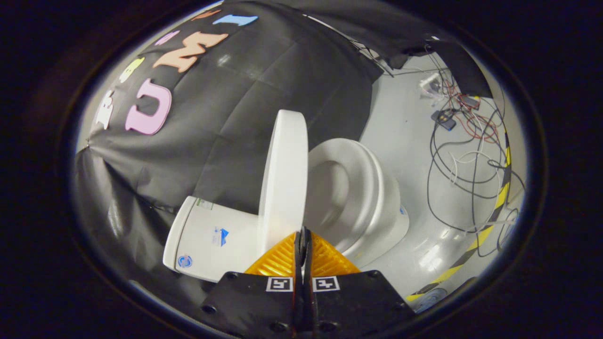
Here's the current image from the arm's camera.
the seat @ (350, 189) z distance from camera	25.0 centimetres
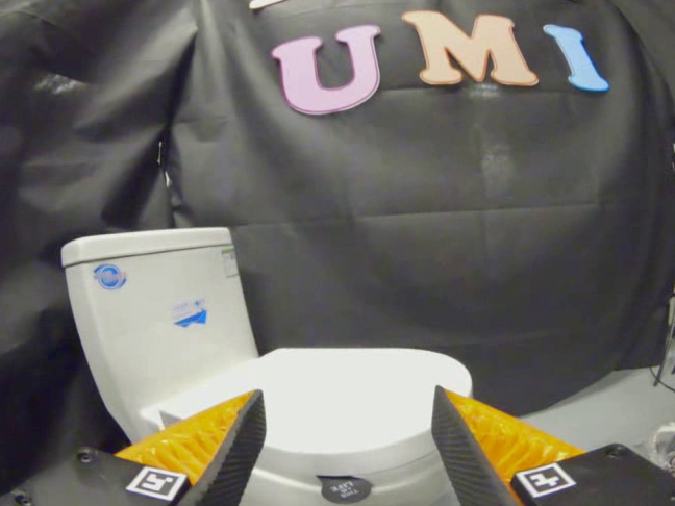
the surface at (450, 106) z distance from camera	71.8 centimetres
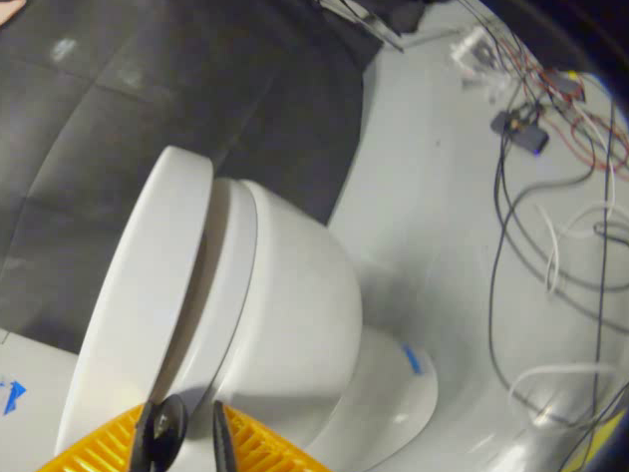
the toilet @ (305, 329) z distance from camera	17.8 centimetres
